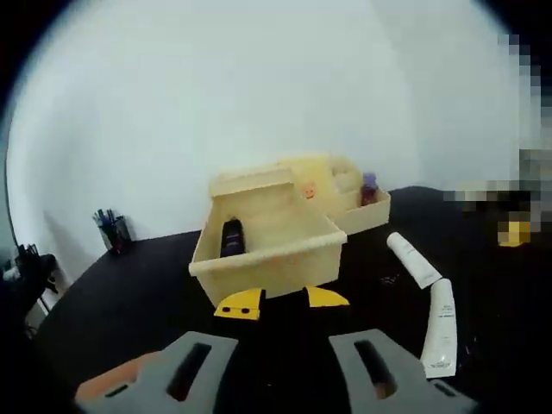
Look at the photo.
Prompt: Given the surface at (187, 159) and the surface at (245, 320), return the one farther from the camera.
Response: surface at (187, 159)

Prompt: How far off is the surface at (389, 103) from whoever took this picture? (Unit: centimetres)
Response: 49.5

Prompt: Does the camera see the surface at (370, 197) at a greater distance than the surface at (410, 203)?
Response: No.

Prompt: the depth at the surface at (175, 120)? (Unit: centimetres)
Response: 39.0

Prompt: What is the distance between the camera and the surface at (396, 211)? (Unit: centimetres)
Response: 40.9

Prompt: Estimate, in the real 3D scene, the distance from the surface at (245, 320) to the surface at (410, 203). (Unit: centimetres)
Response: 55.6

